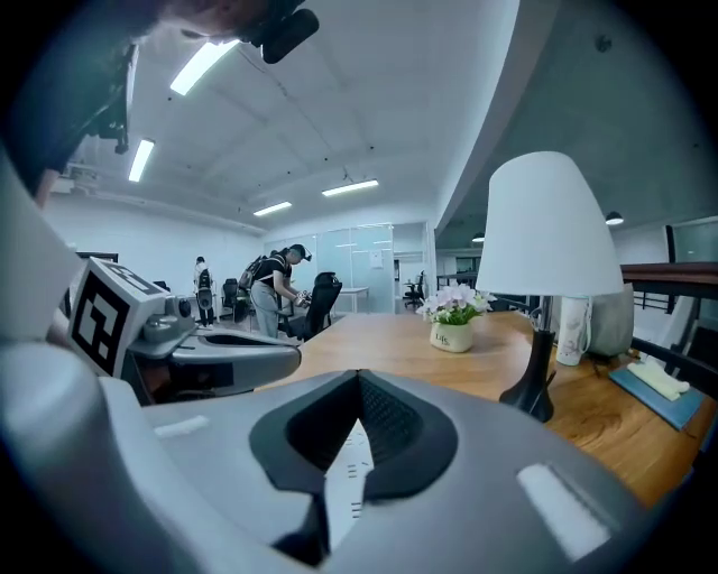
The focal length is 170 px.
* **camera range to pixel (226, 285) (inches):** 161.3
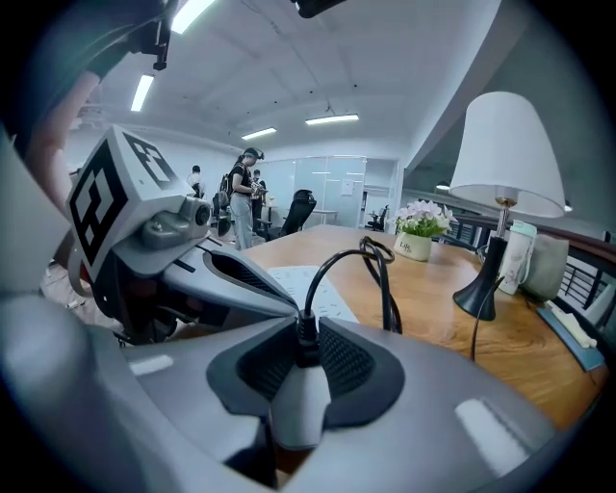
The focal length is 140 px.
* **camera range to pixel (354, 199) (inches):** 146.7
